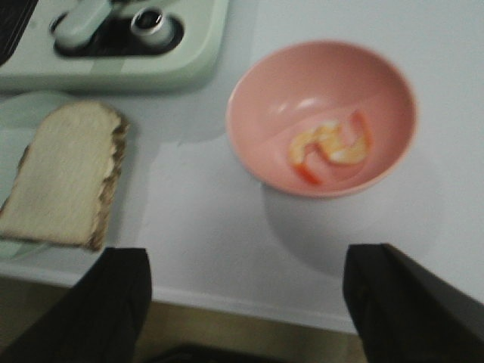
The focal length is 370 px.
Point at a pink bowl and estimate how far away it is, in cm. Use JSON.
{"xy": [313, 82], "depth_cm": 31.4}
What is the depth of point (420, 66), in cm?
33.0
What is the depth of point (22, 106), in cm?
40.6
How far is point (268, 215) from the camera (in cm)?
31.0
